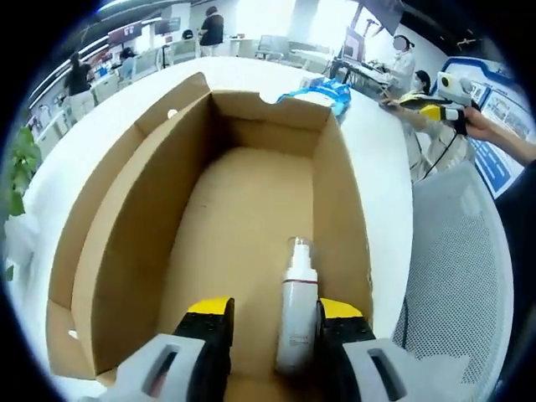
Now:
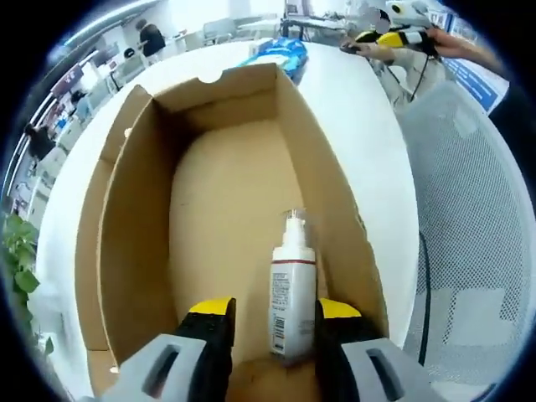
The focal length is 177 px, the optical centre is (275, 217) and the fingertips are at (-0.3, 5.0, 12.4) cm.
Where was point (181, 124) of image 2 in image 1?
[224, 129]
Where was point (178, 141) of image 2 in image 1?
[214, 144]
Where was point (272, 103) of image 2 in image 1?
[314, 143]
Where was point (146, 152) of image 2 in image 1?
[188, 143]
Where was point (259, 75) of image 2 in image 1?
[312, 114]
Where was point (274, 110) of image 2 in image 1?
[313, 151]
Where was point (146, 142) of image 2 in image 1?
[192, 133]
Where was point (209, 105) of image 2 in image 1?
[258, 122]
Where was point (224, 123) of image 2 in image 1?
[262, 144]
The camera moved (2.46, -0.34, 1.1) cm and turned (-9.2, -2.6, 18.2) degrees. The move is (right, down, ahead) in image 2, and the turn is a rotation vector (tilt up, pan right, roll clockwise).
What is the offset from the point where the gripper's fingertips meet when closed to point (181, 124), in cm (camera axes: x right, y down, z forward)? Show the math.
Same point in image 1: (224, 129)
Lens distortion: too large to triangulate
Depth: about 18.2 cm
Right of the camera: about -12.3 cm
Down from the camera: about -12.2 cm
From the fingertips = (right, down, depth) - fingertips = (-12.3, -12.2, 18.2) - (-0.3, 5.0, 12.4) = (-12.0, -17.2, 5.8) cm
Would the fingertips close on that exact spot? no
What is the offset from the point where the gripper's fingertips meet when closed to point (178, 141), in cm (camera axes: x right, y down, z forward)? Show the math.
Same point in image 1: (214, 144)
Lens distortion: too large to triangulate
Depth: about 20.2 cm
Right of the camera: about -13.5 cm
Down from the camera: about -10.7 cm
From the fingertips = (right, down, depth) - fingertips = (-13.5, -10.7, 20.2) - (-0.3, 5.0, 12.4) = (-13.2, -15.7, 7.8) cm
Would the fingertips close on that exact spot? no
